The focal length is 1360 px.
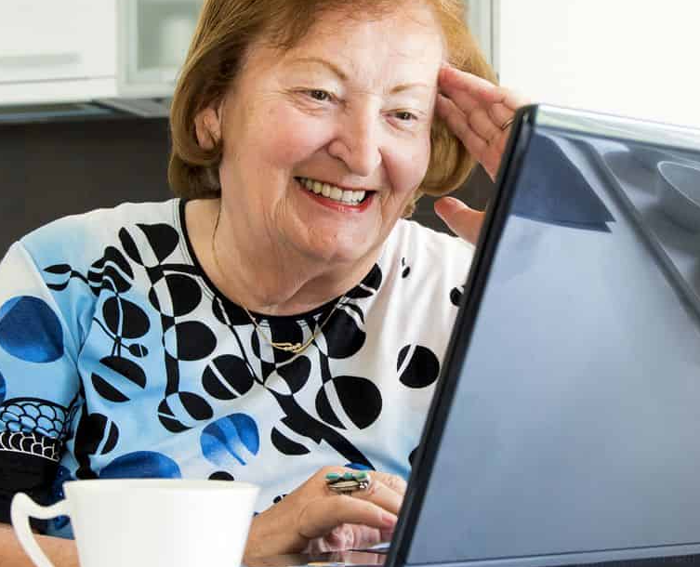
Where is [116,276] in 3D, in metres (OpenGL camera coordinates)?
(-0.23, 0.01, -1.34)

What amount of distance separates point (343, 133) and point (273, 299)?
19 centimetres

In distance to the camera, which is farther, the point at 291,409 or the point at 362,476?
the point at 291,409

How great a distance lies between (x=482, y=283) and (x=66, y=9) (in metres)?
2.85

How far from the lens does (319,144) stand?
4.30 ft

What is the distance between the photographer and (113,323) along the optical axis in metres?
1.30

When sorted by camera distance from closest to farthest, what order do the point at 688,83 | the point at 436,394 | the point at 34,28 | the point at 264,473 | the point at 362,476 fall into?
the point at 436,394
the point at 362,476
the point at 264,473
the point at 688,83
the point at 34,28

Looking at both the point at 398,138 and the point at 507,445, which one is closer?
the point at 507,445

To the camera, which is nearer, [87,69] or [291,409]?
[291,409]

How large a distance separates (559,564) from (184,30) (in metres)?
2.68

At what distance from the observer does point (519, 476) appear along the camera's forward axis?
698 mm

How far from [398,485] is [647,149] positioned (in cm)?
44

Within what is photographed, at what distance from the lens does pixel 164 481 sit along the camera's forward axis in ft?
2.46

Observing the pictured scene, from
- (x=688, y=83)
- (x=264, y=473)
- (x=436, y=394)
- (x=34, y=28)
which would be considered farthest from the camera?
(x=34, y=28)

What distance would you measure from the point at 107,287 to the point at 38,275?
0.07m

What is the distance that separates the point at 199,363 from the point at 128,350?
68 millimetres

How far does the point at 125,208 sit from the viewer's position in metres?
1.42

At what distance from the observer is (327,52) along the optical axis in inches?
51.2

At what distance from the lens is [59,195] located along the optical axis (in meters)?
3.70

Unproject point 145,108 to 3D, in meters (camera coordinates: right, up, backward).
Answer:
(-0.52, 0.44, -3.45)

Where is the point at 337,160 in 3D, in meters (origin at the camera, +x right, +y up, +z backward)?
(-0.01, 0.12, -1.32)

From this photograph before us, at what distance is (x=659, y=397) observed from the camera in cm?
73

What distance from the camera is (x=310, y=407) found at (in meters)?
1.30
